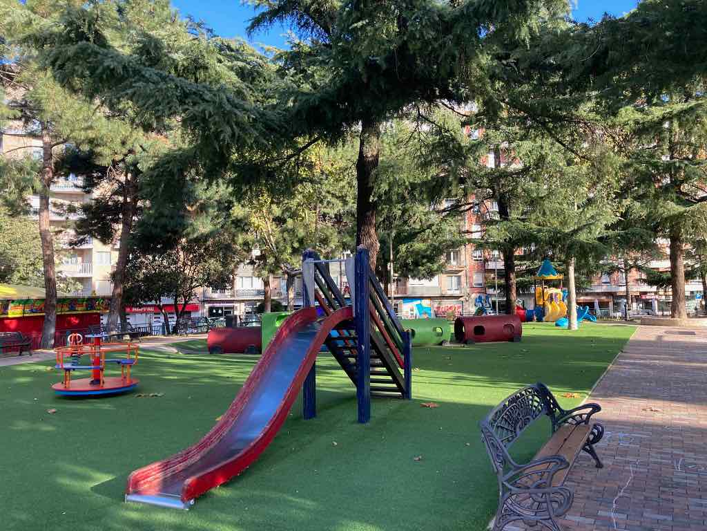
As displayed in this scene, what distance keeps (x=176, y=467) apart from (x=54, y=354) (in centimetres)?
1570

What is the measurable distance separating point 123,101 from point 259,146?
2.60 meters

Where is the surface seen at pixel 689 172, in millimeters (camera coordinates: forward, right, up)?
(22922, 13548, 3745)

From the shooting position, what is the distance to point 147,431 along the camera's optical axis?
7285 mm

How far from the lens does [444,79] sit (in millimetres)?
10359

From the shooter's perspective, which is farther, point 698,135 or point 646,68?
point 698,135

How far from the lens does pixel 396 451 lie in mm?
6094

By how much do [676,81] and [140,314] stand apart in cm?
5390

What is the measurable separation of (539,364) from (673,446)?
24.1 feet

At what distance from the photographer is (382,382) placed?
30.2 ft

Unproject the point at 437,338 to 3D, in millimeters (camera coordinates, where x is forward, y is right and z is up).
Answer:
(18859, 2784, -2417)

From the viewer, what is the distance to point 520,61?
31.4ft

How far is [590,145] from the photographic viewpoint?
10.6 meters

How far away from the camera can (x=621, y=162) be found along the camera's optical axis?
11555mm

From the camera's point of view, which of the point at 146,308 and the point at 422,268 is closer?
the point at 422,268

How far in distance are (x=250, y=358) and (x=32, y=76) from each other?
11.9 meters

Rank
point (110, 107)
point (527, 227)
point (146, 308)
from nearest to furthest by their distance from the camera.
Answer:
point (110, 107)
point (527, 227)
point (146, 308)

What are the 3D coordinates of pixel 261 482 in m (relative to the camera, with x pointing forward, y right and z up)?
(5.09, -0.83, -1.94)

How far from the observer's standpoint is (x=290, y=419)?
774 cm

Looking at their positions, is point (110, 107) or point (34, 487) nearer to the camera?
point (34, 487)

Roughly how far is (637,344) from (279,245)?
51.3ft

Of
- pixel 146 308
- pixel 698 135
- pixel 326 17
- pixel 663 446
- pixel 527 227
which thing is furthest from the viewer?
pixel 146 308

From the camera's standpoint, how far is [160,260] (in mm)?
28594
